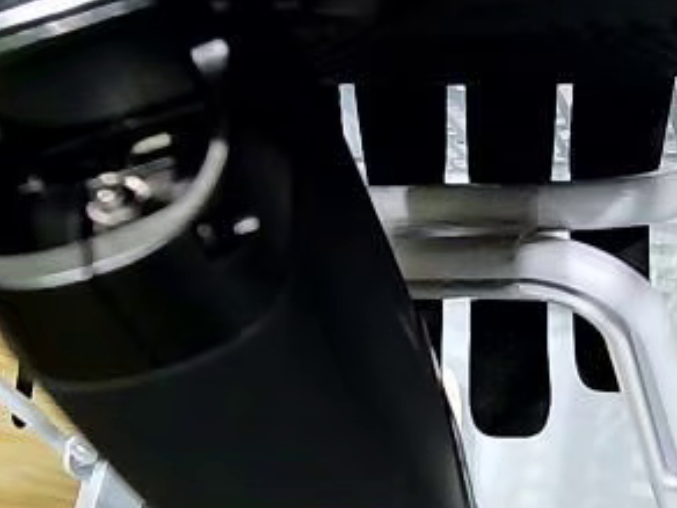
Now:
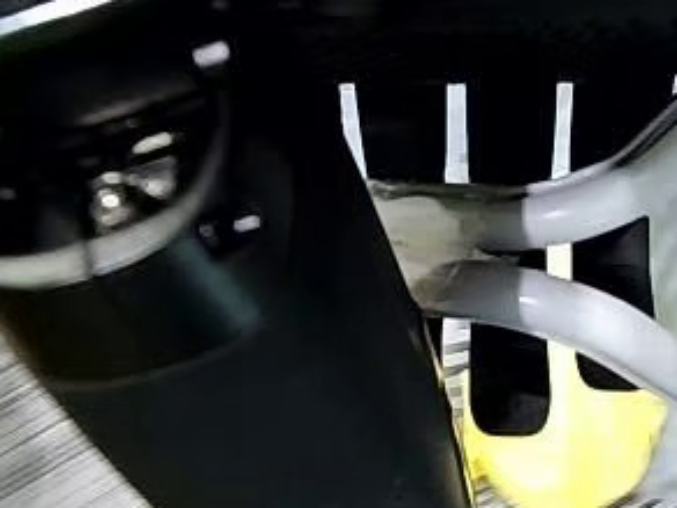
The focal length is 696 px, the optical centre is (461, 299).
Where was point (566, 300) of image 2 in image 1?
moved
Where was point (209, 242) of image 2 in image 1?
on the gripper
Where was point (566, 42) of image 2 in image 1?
on the gripper
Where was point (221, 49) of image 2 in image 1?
on the gripper
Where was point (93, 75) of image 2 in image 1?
on the gripper
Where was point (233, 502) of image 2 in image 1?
on the gripper
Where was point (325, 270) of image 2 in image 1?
on the gripper
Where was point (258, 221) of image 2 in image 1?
on the gripper
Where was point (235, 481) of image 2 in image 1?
on the gripper
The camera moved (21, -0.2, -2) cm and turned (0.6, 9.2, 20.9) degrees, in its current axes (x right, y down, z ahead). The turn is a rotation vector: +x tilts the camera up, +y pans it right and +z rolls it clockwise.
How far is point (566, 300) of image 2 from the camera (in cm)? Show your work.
Match in image 1: it moved, so can't triangulate
Estimated depth ≈ 9.8 cm
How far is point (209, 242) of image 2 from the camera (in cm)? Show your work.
Match in image 1: it moves with the camera, so can't triangulate
Estimated depth ≈ 5.2 cm
